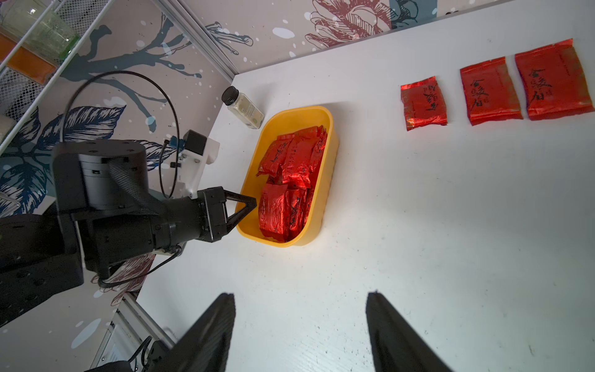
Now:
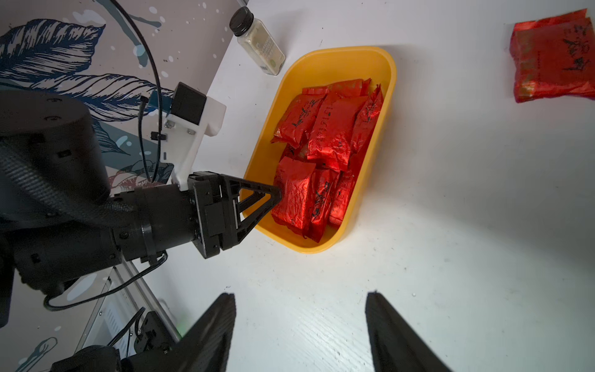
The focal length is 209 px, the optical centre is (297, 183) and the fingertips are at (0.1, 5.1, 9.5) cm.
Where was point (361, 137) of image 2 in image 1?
[314, 162]
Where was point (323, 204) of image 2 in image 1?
[296, 214]
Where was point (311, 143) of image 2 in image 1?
[284, 172]
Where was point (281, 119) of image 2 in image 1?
[263, 158]
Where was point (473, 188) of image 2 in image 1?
[393, 187]
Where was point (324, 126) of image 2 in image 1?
[292, 159]
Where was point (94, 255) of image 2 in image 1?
[139, 240]
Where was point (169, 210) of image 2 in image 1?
[185, 211]
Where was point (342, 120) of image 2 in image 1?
[304, 153]
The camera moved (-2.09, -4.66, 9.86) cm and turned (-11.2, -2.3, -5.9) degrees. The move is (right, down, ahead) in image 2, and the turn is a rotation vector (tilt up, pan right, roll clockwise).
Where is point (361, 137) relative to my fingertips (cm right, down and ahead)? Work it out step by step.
Same point in image 1: (314, 162)
Lens distortion: small
Corrected for the turn = (314, 162) rotated by (11.2, 2.3, 5.9) degrees = (328, 122)
Parallax in x = 328 - 361 = -33 px
Pixels from centre = 328 - 297 = 31 px
Depth = (focal length * move right - pixels from centre * move ahead) / parallax = (209 * (-2.09) - 31 * 9.86) / (-33) = (-436.81 - 305.66) / (-33) = -742.47 / (-33) = 22.5 cm
Right of the camera ~ 6.8 cm
Down from the camera ~ -4.6 cm
Offset = (right, down, depth) - fingertips = (6.8, -4.6, 22.5) - (0.1, 5.1, 9.5) = (6.7, -9.7, 13.0) cm
Between the fingers? no
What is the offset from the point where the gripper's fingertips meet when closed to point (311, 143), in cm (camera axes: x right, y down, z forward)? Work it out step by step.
Same point in image 1: (284, 172)
Lens distortion: small, but non-square pixels can throw off triangulation
Depth by eye ~ 26.2 cm
Right of the camera ~ 1.8 cm
Down from the camera ~ -4.7 cm
Offset = (right, down, depth) - fingertips = (1.8, -4.7, 26.2) - (0.1, 5.1, 9.5) = (1.7, -9.8, 16.7) cm
Between the fingers? no
